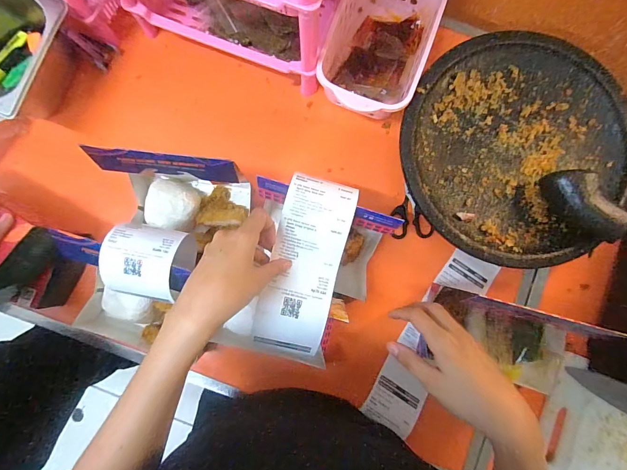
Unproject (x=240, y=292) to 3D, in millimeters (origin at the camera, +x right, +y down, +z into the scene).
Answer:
(-69, 54, 329)

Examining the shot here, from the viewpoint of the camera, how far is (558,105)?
53.8 cm

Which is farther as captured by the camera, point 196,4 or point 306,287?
point 196,4

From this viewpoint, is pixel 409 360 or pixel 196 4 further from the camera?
pixel 196 4

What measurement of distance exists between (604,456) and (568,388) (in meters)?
0.11

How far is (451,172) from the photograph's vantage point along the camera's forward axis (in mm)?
530

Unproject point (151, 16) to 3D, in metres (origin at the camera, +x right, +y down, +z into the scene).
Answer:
(-0.241, -0.324, 0.518)

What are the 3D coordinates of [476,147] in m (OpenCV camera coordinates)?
(0.254, -0.135, 0.537)

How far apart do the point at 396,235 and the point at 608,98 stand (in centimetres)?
37.6

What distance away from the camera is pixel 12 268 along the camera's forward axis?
0.44 m

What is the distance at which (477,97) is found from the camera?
0.54 metres

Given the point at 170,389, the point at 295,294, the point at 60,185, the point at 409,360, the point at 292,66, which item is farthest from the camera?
the point at 60,185

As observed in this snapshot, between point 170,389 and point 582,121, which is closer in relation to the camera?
point 170,389

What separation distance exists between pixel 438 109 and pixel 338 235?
28.4 centimetres

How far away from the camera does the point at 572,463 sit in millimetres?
521

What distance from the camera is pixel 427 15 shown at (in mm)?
538

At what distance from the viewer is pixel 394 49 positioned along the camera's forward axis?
0.56 m

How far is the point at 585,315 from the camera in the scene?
528 mm

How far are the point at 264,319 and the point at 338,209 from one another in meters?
0.15

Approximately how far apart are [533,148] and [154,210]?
587 mm

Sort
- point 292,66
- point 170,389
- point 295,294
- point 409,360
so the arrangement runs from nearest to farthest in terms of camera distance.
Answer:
point 170,389 → point 409,360 → point 295,294 → point 292,66

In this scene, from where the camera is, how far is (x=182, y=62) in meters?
0.57

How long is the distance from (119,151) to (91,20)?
25.9cm
